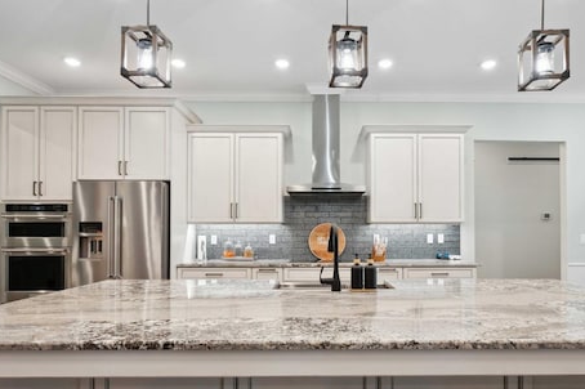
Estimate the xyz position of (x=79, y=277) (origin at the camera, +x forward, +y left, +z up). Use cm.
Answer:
(426, 200, -79)

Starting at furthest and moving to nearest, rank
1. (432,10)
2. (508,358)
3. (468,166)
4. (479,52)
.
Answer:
(468,166) > (479,52) > (432,10) > (508,358)

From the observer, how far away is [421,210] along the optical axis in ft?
15.3

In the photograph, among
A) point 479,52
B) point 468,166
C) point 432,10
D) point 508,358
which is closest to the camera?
point 508,358

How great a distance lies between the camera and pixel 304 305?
1.74 m

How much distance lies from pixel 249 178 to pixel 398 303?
126 inches

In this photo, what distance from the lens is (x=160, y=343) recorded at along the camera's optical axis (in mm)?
1220

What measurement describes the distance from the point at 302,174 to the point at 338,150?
563 millimetres

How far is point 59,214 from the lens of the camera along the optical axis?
14.3ft

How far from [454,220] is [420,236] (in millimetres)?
515

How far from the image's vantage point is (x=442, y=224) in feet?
16.5

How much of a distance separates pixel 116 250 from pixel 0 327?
2.92 m

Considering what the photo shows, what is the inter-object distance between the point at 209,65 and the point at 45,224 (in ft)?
7.18

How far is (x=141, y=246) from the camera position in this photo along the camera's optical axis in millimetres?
4255

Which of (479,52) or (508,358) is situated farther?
(479,52)

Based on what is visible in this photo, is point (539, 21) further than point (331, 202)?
No

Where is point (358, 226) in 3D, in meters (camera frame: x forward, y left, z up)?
(5.08, -0.78, -0.37)

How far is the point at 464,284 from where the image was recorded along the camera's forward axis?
2.41 meters

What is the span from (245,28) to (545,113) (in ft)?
12.3

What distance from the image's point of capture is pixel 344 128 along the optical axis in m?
5.23

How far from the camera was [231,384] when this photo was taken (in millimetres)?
1547

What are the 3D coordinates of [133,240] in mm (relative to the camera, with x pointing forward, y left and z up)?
(4259, 1494, -439)

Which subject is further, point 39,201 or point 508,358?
point 39,201
